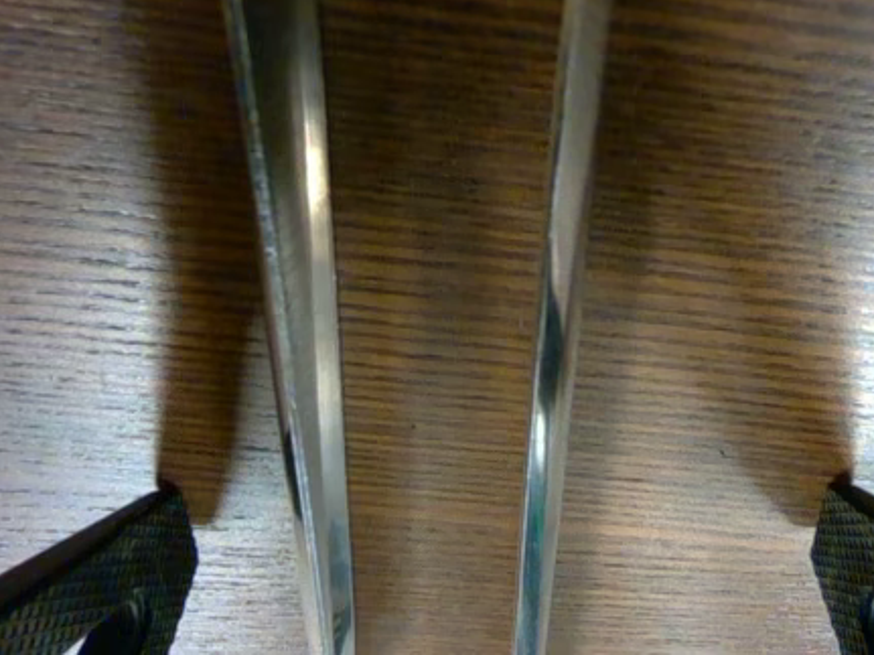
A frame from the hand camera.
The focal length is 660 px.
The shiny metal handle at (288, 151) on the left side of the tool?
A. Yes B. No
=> A.
